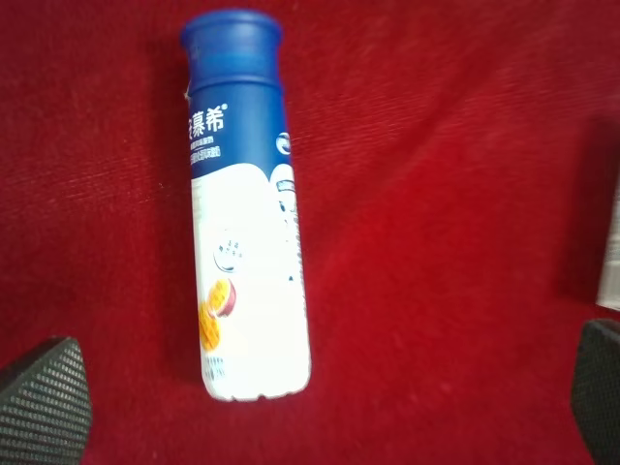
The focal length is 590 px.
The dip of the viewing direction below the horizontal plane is 81 degrees.
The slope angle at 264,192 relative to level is 18 degrees.
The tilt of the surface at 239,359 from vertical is 78 degrees.
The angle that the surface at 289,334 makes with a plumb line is 52 degrees.
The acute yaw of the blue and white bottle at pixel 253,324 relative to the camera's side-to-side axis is 85 degrees.
